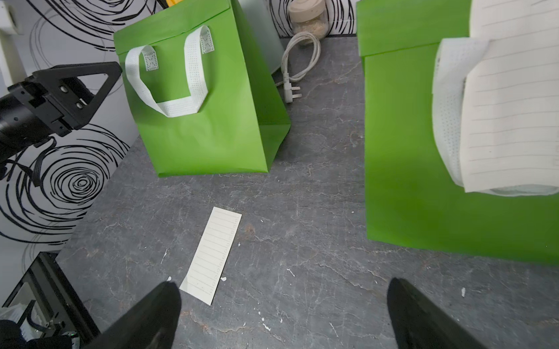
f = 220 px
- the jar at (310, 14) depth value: 451 mm
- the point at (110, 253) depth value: 501 mm
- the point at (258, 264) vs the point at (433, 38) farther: the point at (258, 264)
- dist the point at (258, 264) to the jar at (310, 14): 464 mm
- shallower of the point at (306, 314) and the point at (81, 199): the point at (306, 314)
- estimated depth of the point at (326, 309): 299 mm
